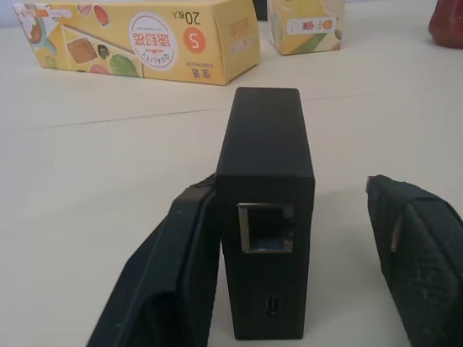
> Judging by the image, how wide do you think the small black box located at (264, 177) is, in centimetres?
Best guess: 2.1 centimeters.
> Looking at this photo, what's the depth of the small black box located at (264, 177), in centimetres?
The camera is 7.3 centimeters from the small black box located at (264, 177).
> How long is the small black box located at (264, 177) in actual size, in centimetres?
Around 8.5 centimeters long.
